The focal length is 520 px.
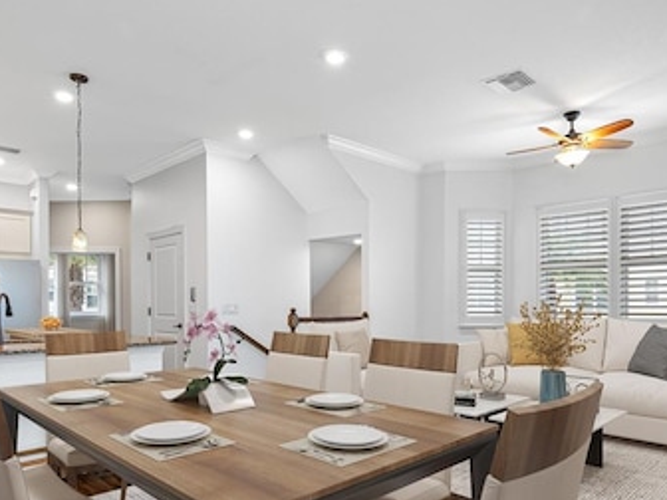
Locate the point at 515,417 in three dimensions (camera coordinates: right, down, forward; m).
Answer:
(0.28, 0.26, 0.79)

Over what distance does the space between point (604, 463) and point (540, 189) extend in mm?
3411

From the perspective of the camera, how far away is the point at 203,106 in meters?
4.50

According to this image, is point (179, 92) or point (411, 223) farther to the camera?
point (411, 223)

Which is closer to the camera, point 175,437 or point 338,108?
point 175,437

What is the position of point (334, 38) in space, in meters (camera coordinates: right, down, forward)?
(0.01, -1.26, 3.35)

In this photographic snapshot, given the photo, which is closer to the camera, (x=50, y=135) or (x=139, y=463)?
(x=139, y=463)

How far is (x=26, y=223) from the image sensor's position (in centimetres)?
713

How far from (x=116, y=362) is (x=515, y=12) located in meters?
2.96

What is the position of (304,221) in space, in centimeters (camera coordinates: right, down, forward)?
(-35, -32, 650)

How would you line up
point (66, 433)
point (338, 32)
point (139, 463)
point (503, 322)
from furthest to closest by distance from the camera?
point (503, 322), point (338, 32), point (66, 433), point (139, 463)

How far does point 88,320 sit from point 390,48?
6.70 metres

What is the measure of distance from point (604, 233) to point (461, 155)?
1755mm

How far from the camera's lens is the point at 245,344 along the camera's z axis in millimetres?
5720

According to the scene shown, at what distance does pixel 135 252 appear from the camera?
6669 mm

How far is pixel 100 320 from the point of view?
8.14m

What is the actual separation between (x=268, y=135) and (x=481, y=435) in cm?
426

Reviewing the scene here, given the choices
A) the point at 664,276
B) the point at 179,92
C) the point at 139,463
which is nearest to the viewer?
the point at 139,463

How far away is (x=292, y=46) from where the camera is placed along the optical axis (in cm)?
347

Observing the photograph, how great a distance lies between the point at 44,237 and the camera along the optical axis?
6833 mm

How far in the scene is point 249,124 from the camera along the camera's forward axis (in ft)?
16.2

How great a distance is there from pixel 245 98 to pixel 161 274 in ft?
9.03

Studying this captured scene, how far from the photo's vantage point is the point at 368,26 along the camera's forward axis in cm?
321
